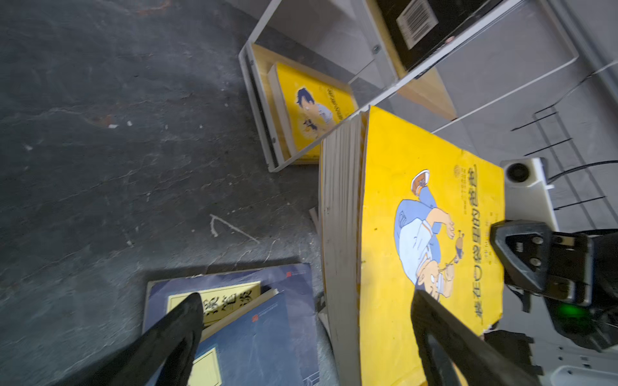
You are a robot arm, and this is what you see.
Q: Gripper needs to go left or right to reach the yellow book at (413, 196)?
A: Right.
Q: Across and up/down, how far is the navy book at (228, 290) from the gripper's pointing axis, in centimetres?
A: Left: 8.1cm and down: 10.5cm.
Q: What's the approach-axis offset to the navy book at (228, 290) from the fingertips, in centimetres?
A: Approx. 9.3cm.
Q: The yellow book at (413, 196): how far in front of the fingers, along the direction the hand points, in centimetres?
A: Approx. 5.7cm.
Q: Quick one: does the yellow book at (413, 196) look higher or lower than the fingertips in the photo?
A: Higher.
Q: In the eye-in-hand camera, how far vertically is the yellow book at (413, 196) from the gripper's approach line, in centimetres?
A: Up: 2.0cm.
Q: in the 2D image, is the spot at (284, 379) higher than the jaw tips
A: No.
